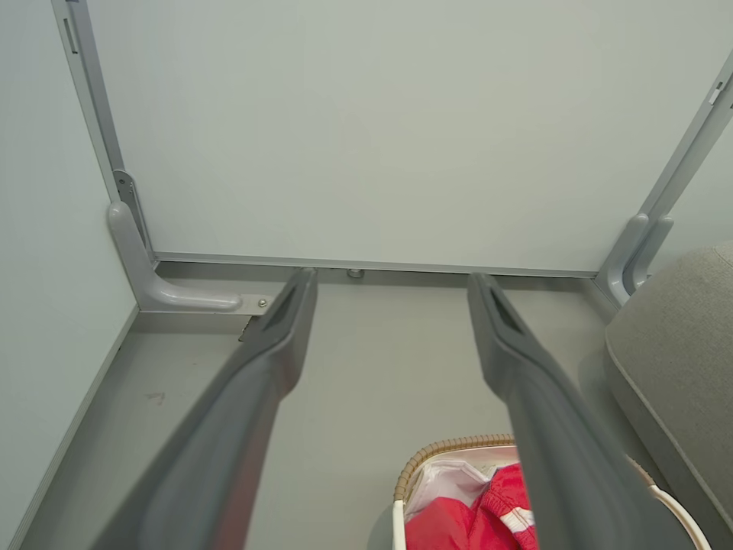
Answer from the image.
[request] How much distance separates the camera from pixel x=500, y=43? Tell me briefly.
[reply] That's 517 millimetres.
[request] How much distance separates the camera from pixel x=40, y=423? Tell me briefly.
[reply] That's 387 millimetres.
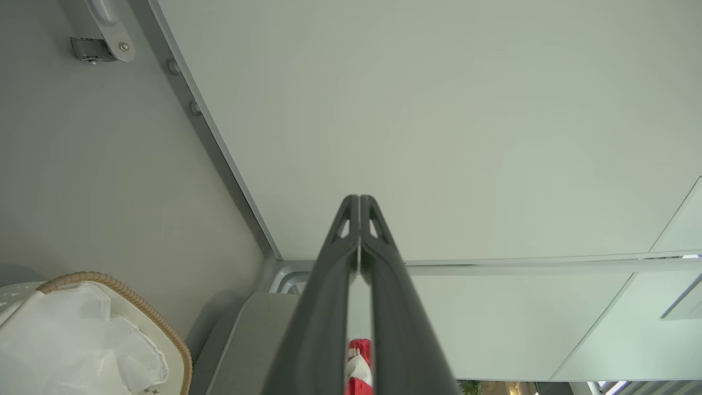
[request] How much distance separates the camera from pixel x=589, y=372? Tell me briefly.
[reply] That's 1136 millimetres.
[request] How much distance separates the camera from pixel x=199, y=203? Tell me briefly.
[reply] That's 671 millimetres.
